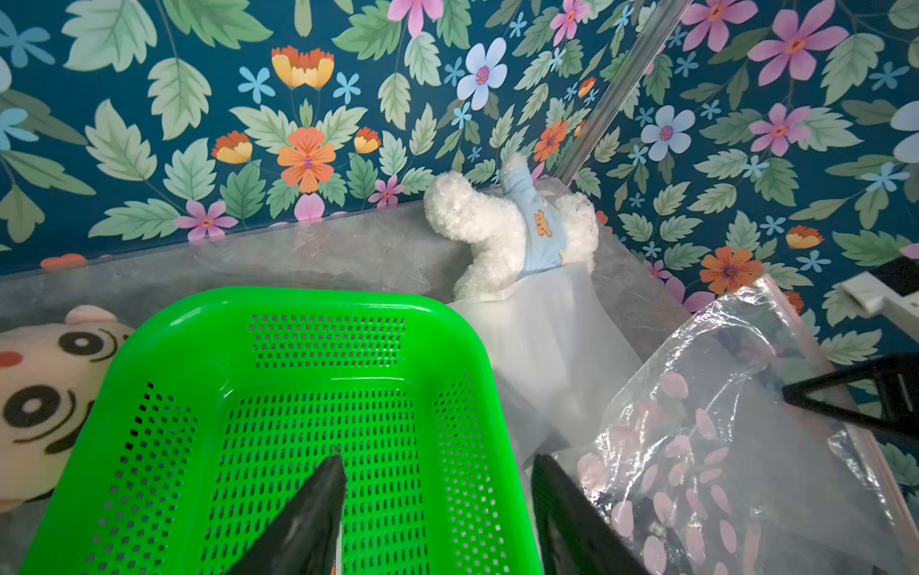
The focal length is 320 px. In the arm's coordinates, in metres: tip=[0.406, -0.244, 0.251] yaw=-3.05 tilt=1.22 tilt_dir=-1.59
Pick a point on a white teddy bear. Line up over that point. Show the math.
White teddy bear: at (521, 244)
Going straight down, the gripper lands at: (362, 551)
Offset right in the picture ≈ 0.155 m
Offset up in the picture ≈ 0.311 m
Picture right, in the arm's axes = (cos(yaw), sin(yaw)) = (cos(-3.05), sin(-3.05)) = (-0.996, -0.091)
Picture up, in the arm's axes = (-sin(yaw), cos(yaw)) = (0.091, -0.996)
Move = offset right · picture right + offset up · picture up = 0.155 · (-0.996, -0.091) + 0.311 · (0.091, -0.996) = (-0.126, -0.324) m
New position = tip + move = (0.406, -0.244) + (-0.126, -0.324) = (0.280, -0.568) m
Length of the move = √((-0.126)² + (-0.324)²) = 0.348 m
Lined up to begin with (within 0.02 m)? 0.348 ≥ 0.02, so no
